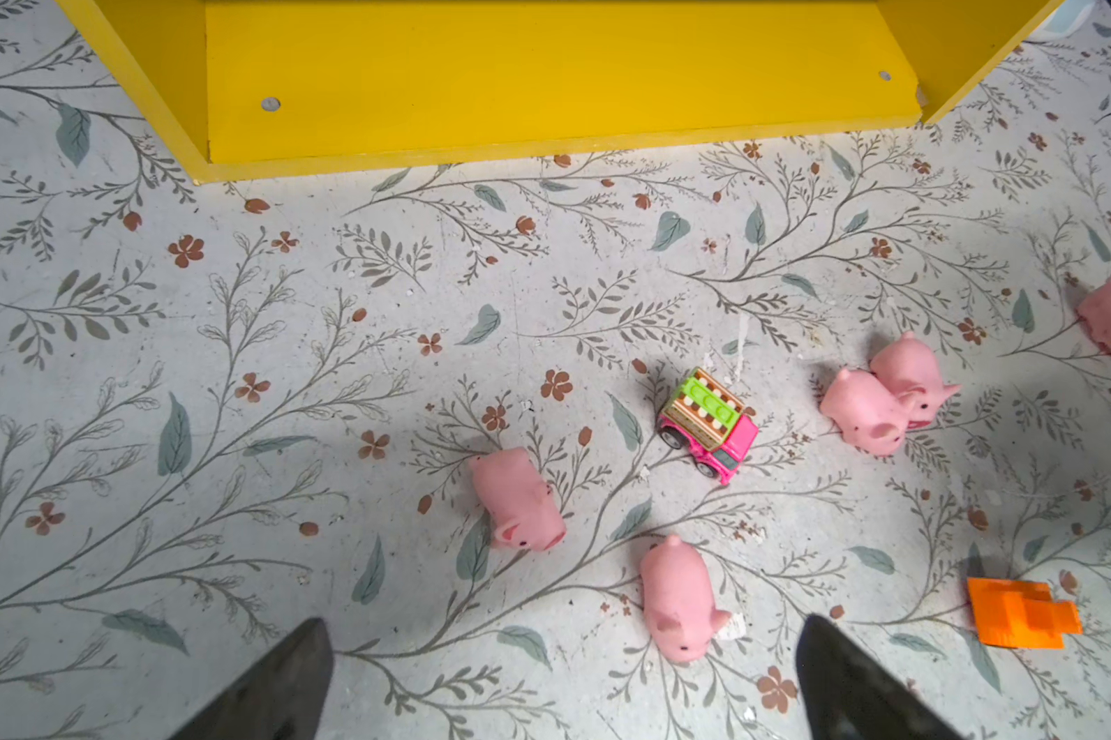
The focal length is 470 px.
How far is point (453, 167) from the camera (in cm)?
28.0
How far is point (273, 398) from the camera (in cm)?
22.2
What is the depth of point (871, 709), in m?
0.07
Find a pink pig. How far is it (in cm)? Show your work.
Location: (678, 599)
Endpoints: (645, 625), (711, 582)
Span in pixels = √((711 - 645)² + (625 - 582)²) = 79 px
Actual span ≈ 3.3 cm
Distance from the camera = focal length × actual span / span in pixels = 470 × 3.3 / 79 = 19.6 cm
